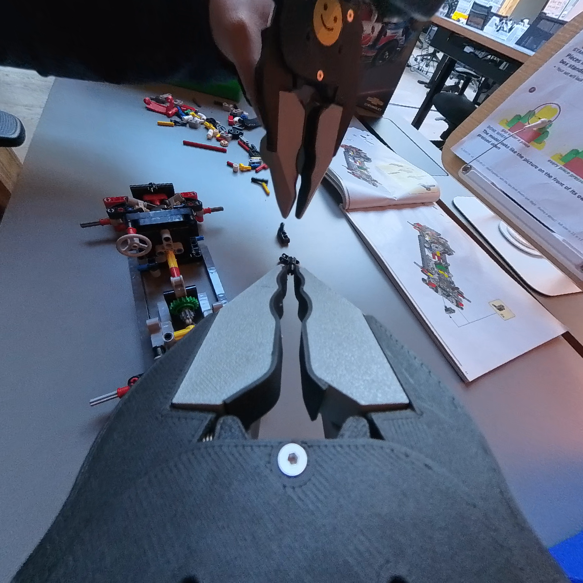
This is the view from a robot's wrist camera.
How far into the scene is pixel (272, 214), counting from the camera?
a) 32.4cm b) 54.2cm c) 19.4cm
a)
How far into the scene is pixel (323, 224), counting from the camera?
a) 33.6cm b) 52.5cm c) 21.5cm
a)
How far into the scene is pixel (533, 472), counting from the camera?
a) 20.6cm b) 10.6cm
a)
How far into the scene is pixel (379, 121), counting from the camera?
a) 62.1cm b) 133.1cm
a)
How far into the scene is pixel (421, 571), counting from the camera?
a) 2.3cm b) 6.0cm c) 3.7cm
c)
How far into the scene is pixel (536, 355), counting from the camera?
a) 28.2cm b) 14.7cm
a)
